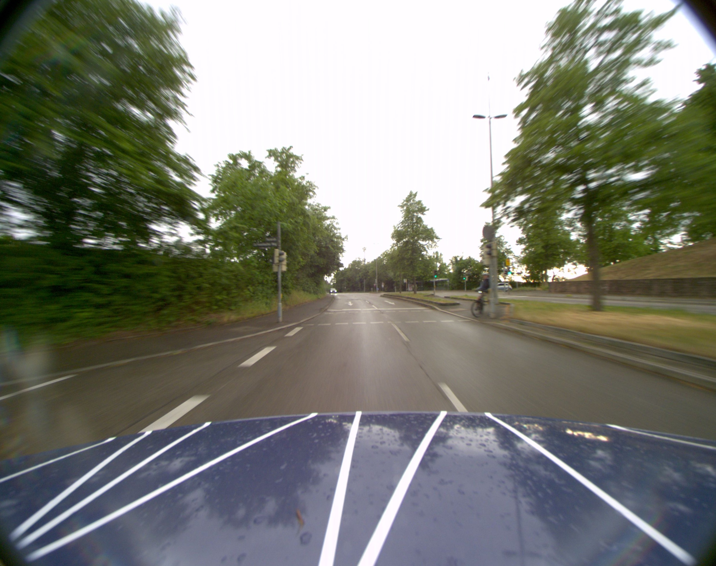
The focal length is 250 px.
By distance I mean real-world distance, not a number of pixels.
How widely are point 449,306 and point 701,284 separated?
599 inches

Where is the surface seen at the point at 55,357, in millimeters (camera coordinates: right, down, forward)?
(-7060, 1655, 5834)

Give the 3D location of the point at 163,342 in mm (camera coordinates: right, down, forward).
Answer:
(-5604, 1632, 7206)

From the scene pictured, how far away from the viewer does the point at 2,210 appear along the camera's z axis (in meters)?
7.14

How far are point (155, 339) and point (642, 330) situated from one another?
42.8 ft

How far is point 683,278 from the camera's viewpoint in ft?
54.2

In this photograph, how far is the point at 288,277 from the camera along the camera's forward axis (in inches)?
694

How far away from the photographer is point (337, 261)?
31221mm

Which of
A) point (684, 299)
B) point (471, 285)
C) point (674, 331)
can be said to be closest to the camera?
point (674, 331)

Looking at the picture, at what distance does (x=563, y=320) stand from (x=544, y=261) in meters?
32.9

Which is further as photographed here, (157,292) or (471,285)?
(471,285)

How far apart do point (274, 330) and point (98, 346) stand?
4.60 metres

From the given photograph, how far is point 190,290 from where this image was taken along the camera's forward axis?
8610 mm

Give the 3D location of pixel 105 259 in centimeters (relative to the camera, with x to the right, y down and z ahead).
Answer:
(-723, -74, 716)

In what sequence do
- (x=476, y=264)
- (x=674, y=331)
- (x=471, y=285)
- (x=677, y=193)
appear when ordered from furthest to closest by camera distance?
(x=471, y=285)
(x=476, y=264)
(x=677, y=193)
(x=674, y=331)

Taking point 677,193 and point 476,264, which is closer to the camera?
point 677,193

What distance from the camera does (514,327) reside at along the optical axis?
8.15 m

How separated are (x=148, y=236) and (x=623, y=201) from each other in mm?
14306

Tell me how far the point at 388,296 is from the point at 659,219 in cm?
2614

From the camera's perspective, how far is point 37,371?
16.7 feet

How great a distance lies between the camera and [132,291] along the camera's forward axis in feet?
24.1

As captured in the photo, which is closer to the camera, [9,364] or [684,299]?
[9,364]

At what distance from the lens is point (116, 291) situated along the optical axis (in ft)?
22.9
